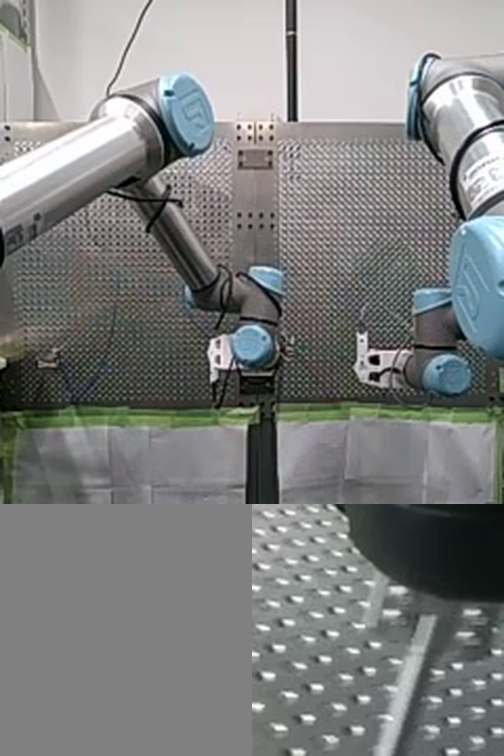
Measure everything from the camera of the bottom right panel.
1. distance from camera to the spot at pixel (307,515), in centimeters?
About 45.4 cm.
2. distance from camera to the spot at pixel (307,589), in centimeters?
About 39.4 cm.
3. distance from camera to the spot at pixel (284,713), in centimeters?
About 32.1 cm.
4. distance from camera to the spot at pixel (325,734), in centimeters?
About 31.6 cm.
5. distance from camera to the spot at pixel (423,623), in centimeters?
About 19.9 cm.
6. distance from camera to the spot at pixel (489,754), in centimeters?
About 32.6 cm.
